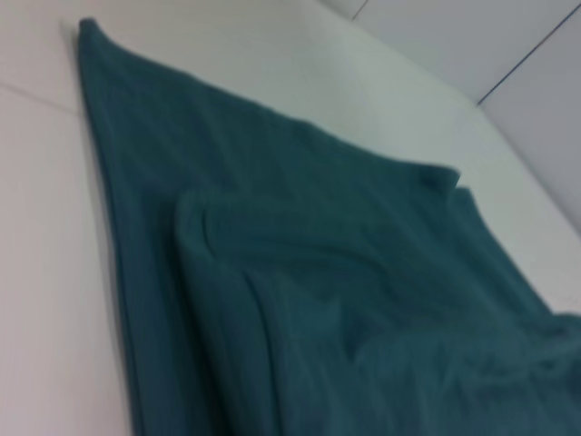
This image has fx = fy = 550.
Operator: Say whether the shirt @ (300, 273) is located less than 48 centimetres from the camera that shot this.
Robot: Yes
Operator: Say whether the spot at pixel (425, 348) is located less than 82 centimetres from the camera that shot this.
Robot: Yes
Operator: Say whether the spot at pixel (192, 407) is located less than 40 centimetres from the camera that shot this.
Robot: Yes
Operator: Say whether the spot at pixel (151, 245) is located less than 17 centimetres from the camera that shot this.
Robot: No
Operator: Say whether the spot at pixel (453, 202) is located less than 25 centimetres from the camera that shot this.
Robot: No
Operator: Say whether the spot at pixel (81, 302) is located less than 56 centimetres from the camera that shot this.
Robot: Yes
